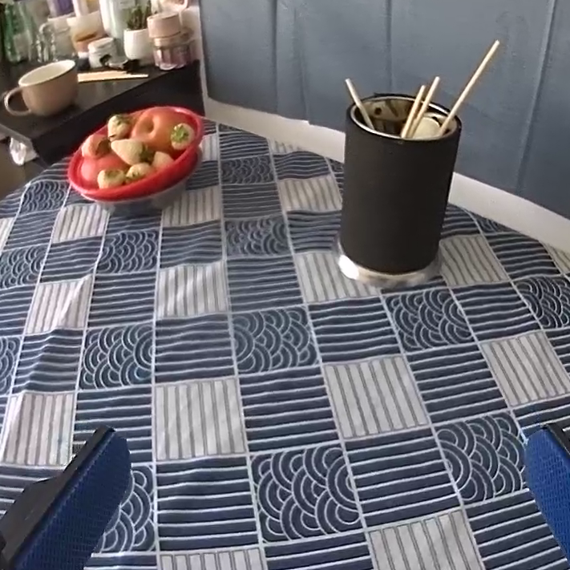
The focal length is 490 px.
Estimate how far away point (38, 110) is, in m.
0.653
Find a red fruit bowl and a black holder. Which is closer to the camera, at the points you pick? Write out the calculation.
Red fruit bowl: pixel (191, 155), depth: about 54.2 cm
Black holder: pixel (395, 180), depth: about 41.9 cm
Compare the depths: 41.9 < 54.2
Answer: black holder
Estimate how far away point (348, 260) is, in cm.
51.0
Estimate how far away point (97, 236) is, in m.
0.548
